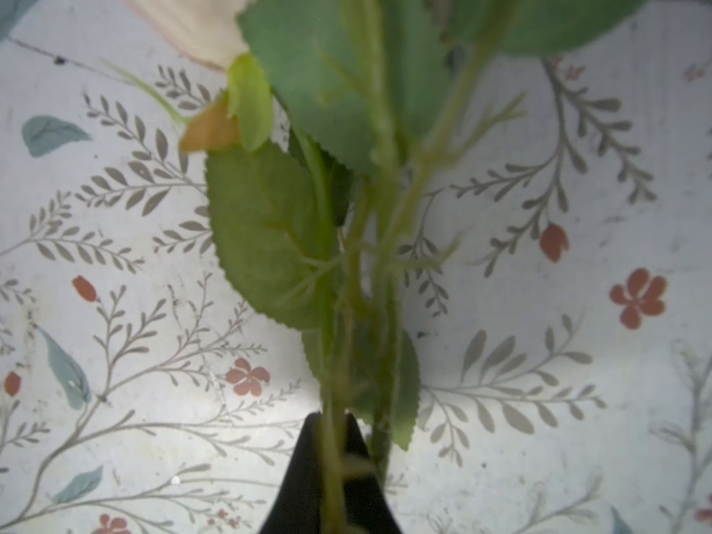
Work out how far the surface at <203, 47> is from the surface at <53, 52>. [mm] 49 mm
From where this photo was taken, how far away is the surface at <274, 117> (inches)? 3.4 in
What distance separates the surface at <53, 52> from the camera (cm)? 8.3 cm
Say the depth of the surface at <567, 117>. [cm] 8.9 cm
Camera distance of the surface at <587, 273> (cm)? 9.8 cm
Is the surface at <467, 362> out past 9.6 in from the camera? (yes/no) no
